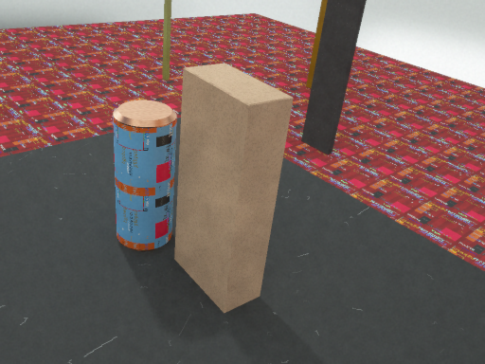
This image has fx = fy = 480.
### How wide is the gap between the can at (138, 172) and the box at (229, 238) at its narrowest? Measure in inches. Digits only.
0.7

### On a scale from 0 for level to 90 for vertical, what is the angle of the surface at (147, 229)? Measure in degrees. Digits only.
90

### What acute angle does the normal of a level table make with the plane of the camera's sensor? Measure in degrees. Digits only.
30

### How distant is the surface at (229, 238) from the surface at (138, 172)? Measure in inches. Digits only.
4.1

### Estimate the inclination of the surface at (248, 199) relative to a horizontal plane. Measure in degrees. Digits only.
90

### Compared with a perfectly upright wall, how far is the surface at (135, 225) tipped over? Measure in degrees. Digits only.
0

